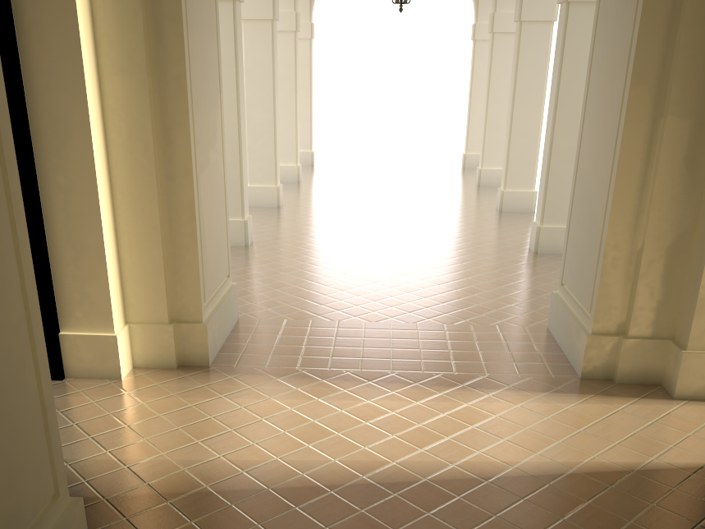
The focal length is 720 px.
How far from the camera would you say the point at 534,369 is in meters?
6.87

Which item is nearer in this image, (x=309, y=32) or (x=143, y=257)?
(x=143, y=257)

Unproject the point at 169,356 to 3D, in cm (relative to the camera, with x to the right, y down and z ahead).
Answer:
(-173, 87, 670)

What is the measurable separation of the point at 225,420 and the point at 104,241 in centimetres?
188

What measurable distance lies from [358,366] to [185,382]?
1640 millimetres

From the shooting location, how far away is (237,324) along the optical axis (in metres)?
8.02

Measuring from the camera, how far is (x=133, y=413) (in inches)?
227

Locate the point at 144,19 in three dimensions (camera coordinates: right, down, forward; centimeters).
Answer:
(-167, -193, 610)

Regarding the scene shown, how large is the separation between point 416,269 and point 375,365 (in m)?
3.87

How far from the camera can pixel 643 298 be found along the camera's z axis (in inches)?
253

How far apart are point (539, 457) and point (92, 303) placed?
13.1ft

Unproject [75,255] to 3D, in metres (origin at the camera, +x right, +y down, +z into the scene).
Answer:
(-2.39, -0.08, 6.23)

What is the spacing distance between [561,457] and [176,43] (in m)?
4.48

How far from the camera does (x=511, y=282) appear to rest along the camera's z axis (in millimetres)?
9973

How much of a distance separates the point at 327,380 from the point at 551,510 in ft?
8.47

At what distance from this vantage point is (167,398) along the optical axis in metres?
6.06

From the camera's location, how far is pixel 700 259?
6.11m

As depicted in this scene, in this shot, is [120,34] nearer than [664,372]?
Yes

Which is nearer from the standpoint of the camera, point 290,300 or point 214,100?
point 214,100

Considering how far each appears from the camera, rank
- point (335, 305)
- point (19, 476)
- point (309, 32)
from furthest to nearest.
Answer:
point (309, 32) > point (335, 305) > point (19, 476)

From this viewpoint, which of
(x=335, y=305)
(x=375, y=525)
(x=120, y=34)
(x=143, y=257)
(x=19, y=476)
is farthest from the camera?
(x=335, y=305)

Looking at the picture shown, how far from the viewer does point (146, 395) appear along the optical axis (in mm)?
6121

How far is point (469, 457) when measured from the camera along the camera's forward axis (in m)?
5.16
